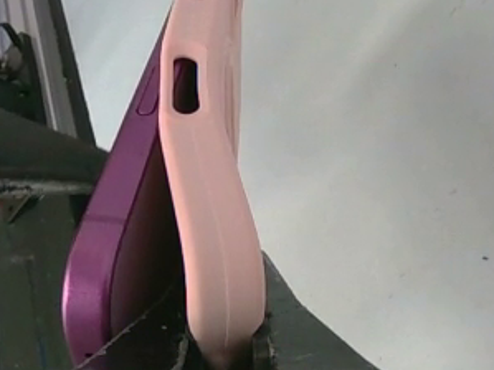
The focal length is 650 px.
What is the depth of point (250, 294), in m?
0.09
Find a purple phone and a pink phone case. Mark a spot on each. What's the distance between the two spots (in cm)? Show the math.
Purple phone: pixel (123, 263), depth ≈ 10.8 cm
Pink phone case: pixel (200, 45), depth ≈ 13.5 cm
Gap in the image plane ≈ 4.4 cm
Depth gap = 13.5 - 10.8 = 2.7 cm
Distance = √(gap in the image plane² + depth gap²) = √(4.4² + 2.7²) = 5.2 cm
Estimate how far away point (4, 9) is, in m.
0.71
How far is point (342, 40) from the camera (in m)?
0.33
